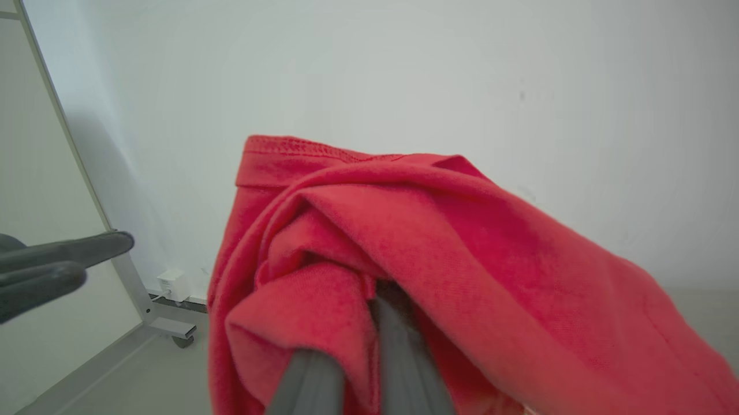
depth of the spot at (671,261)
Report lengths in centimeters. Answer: 45.3
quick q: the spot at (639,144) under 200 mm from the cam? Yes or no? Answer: no
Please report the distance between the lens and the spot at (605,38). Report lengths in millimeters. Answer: 372
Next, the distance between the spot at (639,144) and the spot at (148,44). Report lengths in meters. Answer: 0.981
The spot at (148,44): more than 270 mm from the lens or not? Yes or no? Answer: yes
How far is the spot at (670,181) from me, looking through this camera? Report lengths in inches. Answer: 16.2
